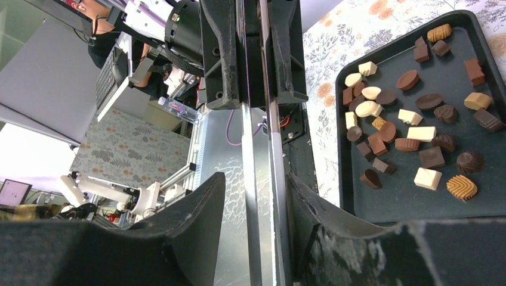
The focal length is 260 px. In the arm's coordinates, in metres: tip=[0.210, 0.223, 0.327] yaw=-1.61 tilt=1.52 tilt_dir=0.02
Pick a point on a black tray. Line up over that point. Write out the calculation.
Black tray: at (401, 202)
Going straight down, the gripper lands at: (436, 258)
Offset right in the image ≈ -0.018 m
Offset up in the image ≈ 0.082 m
Image right, in the arm's axes = (cos(yaw), sin(yaw)) = (cos(-1.61), sin(-1.61)) = (-0.039, -0.999)
Image up, in the arm's axes = (-sin(yaw), cos(yaw)) = (0.999, -0.039)
Move = offset right * image right + offset up * image up = -0.018 * (-0.039, -0.999) + 0.082 * (0.999, -0.039) = (0.083, 0.015) m
Goal = tip + move = (0.210, 0.223) + (0.083, 0.015) = (0.293, 0.238) m
Length of the move = sqrt(0.083^2 + 0.015^2) = 0.084 m
Lined up before moving (within 0.02 m)? 0.084 >= 0.02, so no
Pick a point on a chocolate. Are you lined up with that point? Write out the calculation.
Chocolate: at (469, 159)
Going straight down, the gripper lands at: (436, 258)
Offset right in the image ≈ 0.083 m
Offset up in the image ≈ 0.104 m
Image right, in the arm's axes = (cos(yaw), sin(yaw)) = (cos(-1.61), sin(-1.61)) = (-0.039, -0.999)
Image up, in the arm's axes = (-sin(yaw), cos(yaw)) = (0.999, -0.039)
Move = offset right * image right + offset up * image up = 0.083 * (-0.039, -0.999) + 0.104 * (0.999, -0.039) = (0.101, -0.087) m
Goal = tip + move = (0.210, 0.223) + (0.101, -0.087) = (0.311, 0.136) m
Length of the move = sqrt(0.101^2 + (-0.087)^2) = 0.133 m
Lined up (within 0.02 m)? 0.133 >= 0.02, so no
